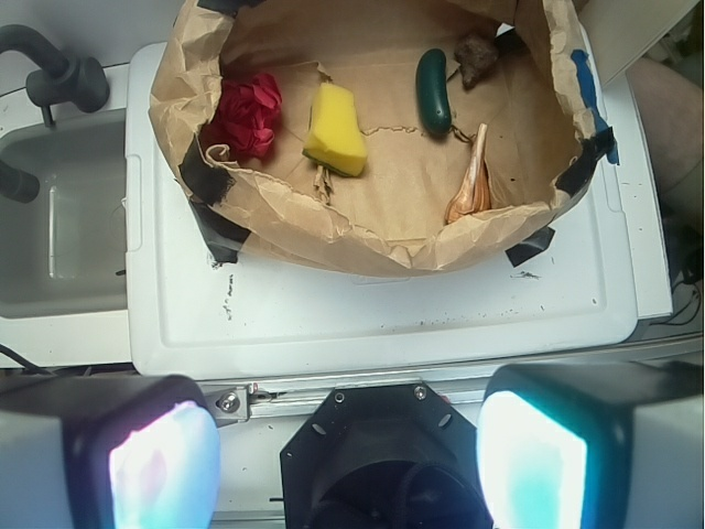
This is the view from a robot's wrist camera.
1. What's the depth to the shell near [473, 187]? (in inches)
10.4
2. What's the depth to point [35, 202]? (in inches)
13.9
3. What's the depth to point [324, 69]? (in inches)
11.3
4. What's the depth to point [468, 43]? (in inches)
11.0
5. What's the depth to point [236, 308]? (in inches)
11.4
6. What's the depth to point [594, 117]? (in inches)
6.8
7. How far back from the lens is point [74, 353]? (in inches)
11.9
